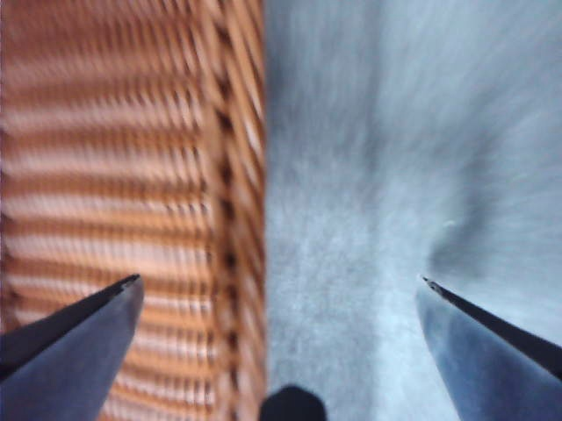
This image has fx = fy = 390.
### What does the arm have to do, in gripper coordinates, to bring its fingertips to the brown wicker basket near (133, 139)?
6.4 centimetres left; 4.0 centimetres up; 5.0 centimetres forward

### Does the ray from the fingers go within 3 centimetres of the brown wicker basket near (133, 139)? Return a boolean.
false

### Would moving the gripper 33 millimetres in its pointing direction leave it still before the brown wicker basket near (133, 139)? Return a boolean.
true

